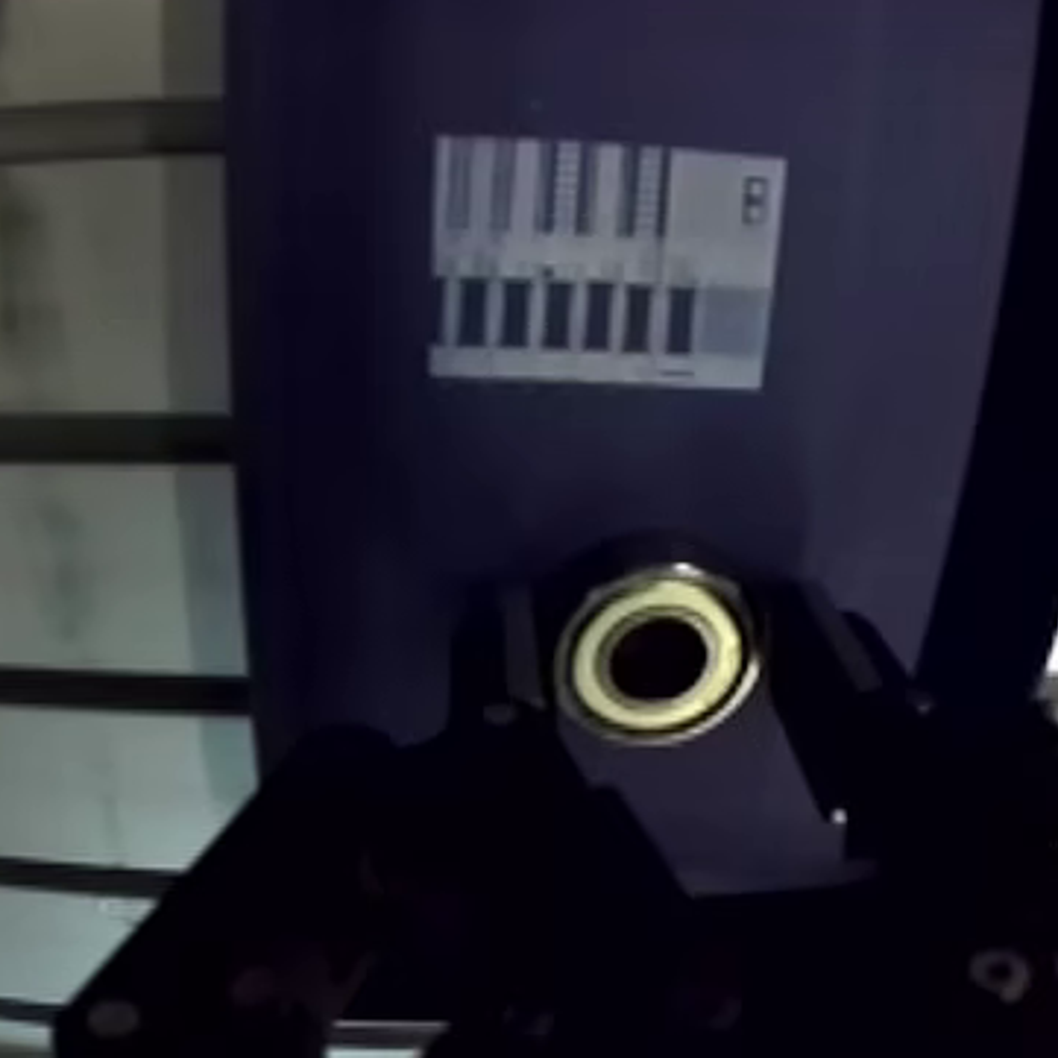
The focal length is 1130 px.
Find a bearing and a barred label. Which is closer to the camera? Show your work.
Bearing: at (655, 657), depth ≈ 18.2 cm
Barred label: at (608, 259), depth ≈ 15.8 cm
Depths: 15.8 < 18.2
Closer: barred label
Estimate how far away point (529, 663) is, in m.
0.15
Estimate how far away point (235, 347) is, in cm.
13.8
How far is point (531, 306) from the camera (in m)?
0.16
